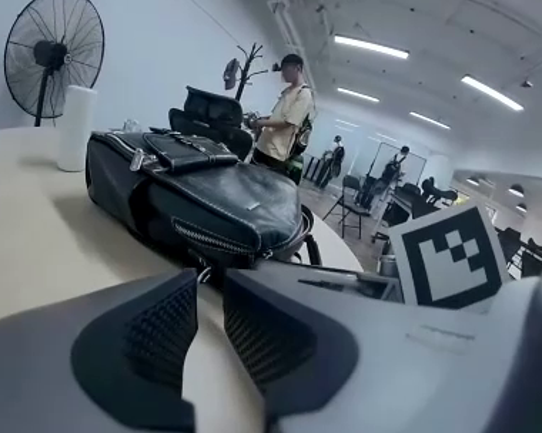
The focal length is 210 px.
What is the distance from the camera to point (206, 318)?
8.20 inches

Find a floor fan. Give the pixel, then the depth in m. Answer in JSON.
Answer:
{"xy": [53, 53], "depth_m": 0.545}

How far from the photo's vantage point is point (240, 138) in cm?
97.3

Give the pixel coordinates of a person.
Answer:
[290,108]

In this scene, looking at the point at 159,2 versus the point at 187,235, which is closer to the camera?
the point at 187,235

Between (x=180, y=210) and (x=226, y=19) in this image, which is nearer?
(x=180, y=210)

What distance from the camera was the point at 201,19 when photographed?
1.604 m

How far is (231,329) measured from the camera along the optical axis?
0.338 feet

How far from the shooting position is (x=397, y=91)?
13.164ft

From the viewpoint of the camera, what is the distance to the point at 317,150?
4.706 m

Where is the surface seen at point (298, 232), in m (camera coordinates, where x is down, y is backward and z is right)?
(0.022, -0.296, 0.037)

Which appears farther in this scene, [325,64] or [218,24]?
[325,64]

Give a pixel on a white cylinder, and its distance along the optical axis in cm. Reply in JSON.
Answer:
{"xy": [77, 126], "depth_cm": 25.7}

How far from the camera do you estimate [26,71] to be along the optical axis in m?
0.483

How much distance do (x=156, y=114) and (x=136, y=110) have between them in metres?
0.250

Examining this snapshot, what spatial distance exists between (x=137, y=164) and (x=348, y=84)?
534.4cm

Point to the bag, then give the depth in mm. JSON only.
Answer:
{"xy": [206, 202], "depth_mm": 203}

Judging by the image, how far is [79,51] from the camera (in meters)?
0.678

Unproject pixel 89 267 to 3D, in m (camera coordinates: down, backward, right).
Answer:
(0.064, -0.175, -0.182)

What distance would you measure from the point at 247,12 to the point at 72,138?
10.825ft

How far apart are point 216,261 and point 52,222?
8.47 inches
